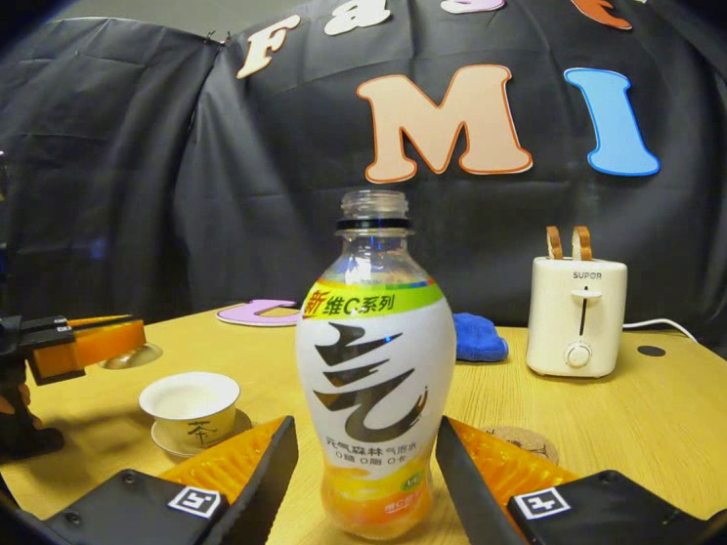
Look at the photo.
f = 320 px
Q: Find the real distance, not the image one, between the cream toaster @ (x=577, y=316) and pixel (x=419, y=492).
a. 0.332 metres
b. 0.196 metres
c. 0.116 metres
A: a
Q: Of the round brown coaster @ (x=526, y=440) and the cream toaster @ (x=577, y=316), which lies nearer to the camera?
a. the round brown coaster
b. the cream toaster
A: a
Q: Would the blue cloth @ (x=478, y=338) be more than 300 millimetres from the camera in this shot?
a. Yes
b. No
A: a
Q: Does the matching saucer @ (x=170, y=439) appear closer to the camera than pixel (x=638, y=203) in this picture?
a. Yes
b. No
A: a
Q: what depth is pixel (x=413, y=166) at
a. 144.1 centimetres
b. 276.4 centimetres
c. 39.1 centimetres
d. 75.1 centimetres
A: d
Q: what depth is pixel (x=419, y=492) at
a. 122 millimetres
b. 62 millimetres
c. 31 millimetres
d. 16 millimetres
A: a
